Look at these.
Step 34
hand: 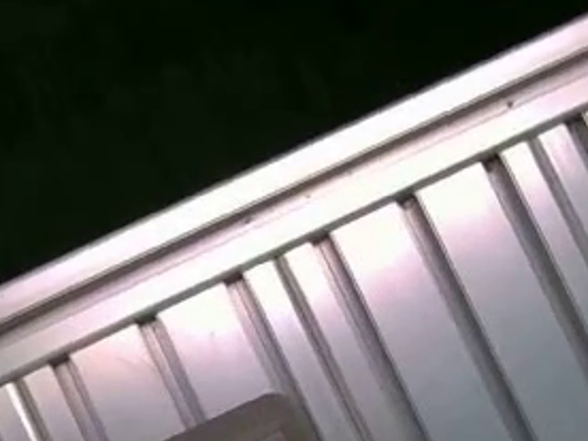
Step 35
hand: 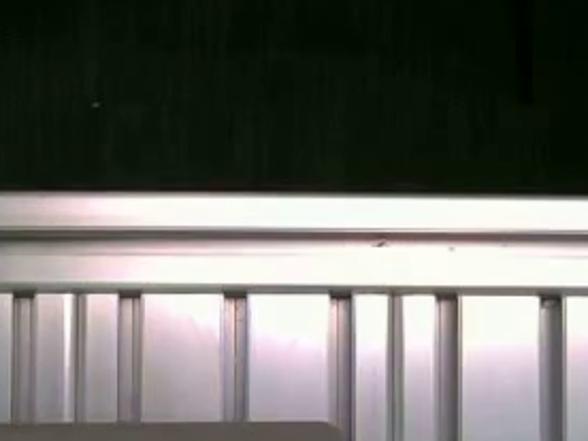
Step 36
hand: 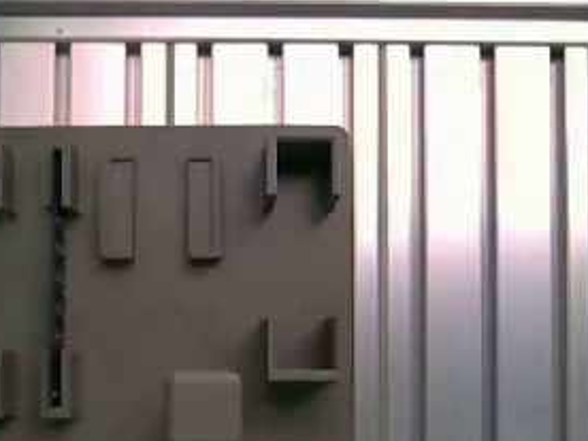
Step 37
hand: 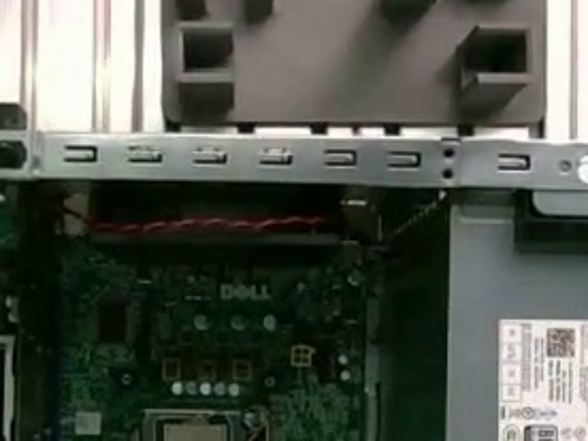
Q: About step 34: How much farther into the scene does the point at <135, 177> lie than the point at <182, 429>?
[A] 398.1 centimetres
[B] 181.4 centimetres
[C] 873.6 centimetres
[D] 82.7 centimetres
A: [D]
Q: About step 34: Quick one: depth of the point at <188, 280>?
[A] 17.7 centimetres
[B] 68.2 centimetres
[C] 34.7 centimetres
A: [C]
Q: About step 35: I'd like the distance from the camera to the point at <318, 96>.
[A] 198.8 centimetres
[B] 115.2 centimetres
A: [B]
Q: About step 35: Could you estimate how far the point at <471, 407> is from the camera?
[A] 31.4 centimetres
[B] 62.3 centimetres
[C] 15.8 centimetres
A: [A]
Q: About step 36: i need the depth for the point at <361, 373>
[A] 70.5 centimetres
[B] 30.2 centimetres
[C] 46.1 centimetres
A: [C]
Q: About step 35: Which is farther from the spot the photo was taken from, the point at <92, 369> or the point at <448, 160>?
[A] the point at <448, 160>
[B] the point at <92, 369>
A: [A]
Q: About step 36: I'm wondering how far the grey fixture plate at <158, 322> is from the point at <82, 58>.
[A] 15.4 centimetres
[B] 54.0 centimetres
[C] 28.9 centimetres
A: [A]
